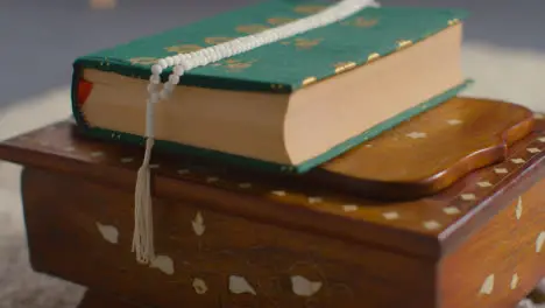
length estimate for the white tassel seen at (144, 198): 10.0 centimeters
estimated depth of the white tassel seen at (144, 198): 76.4 centimeters
